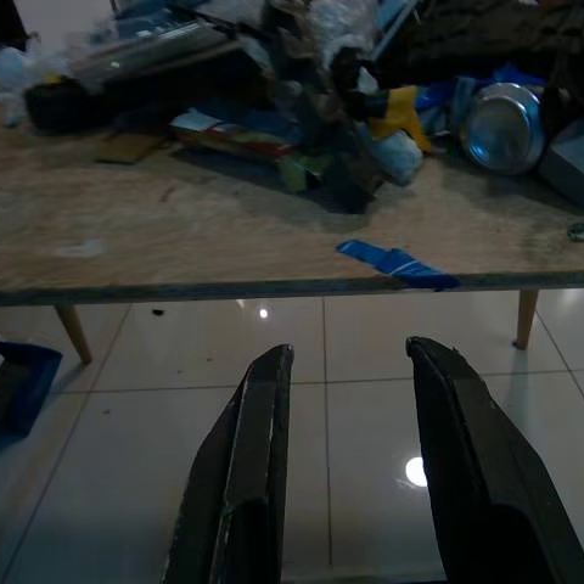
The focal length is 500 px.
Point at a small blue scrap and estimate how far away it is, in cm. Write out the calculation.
Location: (393, 262)
Opposite edges: (349, 241), (447, 288)
Apparent size = √((447 − 349)² + (288 − 241)²) = 109 px
True size ≈ 6.4 cm
Distance from the camera = focal length × true size / apparent size = 500 × 6.4 / 109 = 29.4 cm
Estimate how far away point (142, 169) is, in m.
0.415
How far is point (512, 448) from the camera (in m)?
0.073
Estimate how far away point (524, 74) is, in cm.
36.3
